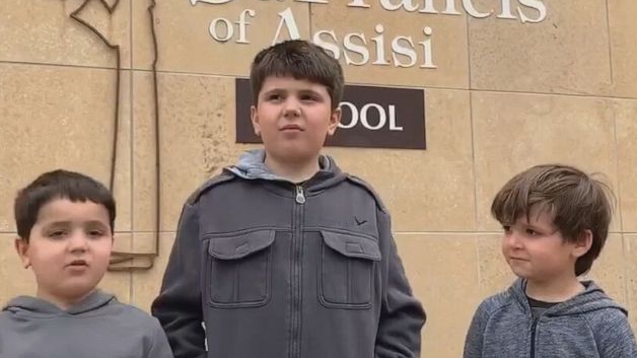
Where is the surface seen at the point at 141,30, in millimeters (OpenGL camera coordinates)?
(-826, 691, -3985)

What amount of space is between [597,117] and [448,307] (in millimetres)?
1392

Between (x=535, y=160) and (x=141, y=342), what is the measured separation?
3.00m

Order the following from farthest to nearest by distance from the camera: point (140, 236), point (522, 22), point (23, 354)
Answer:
1. point (522, 22)
2. point (140, 236)
3. point (23, 354)

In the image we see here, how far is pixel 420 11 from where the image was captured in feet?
14.7

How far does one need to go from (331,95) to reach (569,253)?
0.75 m

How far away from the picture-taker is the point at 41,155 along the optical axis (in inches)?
149

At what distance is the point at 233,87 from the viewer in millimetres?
4112

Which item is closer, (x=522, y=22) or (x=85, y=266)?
(x=85, y=266)

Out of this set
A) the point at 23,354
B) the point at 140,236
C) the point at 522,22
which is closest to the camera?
the point at 23,354

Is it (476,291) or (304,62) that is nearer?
(304,62)

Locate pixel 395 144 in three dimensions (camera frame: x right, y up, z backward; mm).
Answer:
(385, 173, -4315)

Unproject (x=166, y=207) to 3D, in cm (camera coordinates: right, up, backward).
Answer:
(-70, -13, -394)

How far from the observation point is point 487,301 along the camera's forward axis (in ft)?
7.67

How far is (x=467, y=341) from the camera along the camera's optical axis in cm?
236

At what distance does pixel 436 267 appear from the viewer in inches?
170

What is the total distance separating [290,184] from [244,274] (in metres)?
0.27

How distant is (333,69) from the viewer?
2309 millimetres

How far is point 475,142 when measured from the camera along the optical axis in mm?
4477

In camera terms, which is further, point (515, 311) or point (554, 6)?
point (554, 6)

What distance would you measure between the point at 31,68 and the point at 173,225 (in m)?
0.95

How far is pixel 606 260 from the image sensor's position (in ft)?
15.2

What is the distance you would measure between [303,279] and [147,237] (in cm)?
190
